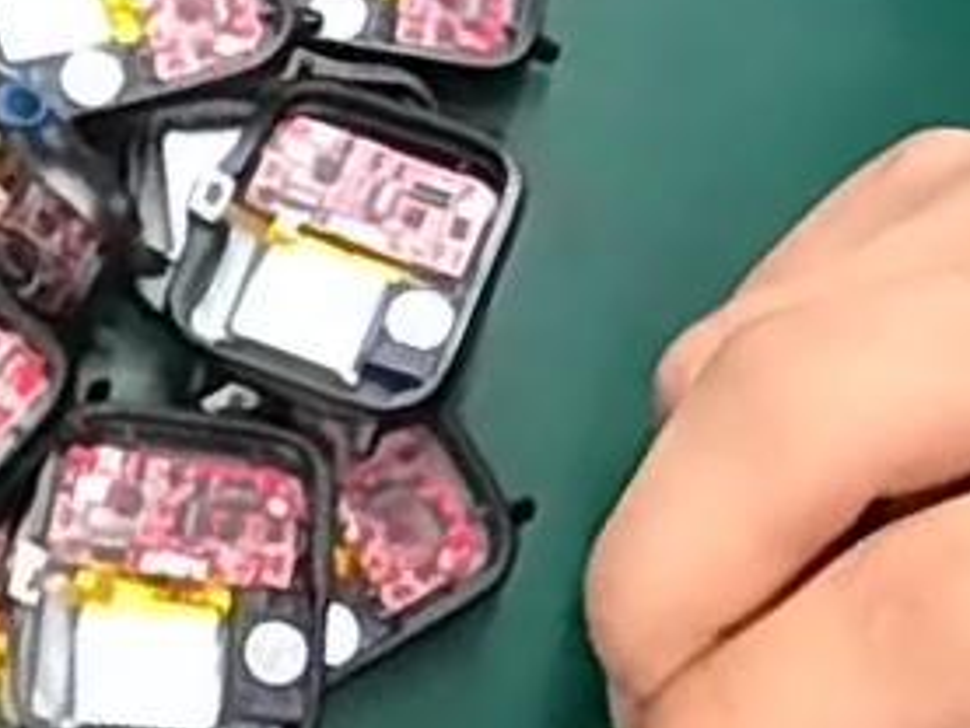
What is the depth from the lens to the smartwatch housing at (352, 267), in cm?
27.3
